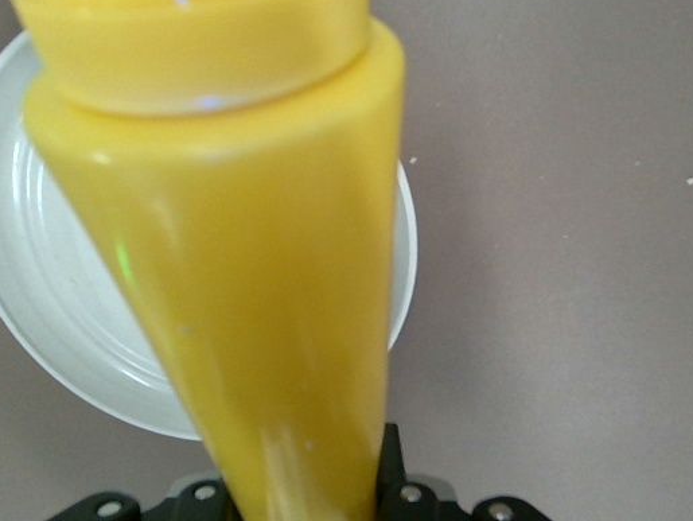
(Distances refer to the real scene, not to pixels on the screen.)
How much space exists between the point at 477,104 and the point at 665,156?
0.264ft

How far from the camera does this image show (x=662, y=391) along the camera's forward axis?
0.802ft

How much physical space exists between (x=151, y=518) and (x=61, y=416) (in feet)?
0.722

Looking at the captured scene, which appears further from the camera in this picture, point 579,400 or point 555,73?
point 579,400

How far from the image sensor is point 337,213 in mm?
99

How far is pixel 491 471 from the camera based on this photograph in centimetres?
27.2

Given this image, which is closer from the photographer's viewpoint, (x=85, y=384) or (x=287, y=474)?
(x=287, y=474)

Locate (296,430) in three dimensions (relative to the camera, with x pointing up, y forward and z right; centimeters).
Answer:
(-3.3, 10.0, -1.0)

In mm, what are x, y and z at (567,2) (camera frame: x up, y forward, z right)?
(99, 196, 84)

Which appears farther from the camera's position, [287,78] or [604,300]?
[604,300]

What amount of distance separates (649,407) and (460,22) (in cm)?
20.0

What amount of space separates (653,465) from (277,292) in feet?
0.862

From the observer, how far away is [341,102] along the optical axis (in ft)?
0.356

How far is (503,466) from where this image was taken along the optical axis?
0.270 meters

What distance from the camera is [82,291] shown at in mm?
256

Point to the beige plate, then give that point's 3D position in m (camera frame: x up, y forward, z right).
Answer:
(46, 331), at (-0.035, 0.254, -0.146)

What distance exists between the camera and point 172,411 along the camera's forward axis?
0.260m

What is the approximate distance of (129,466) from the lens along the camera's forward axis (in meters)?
0.303
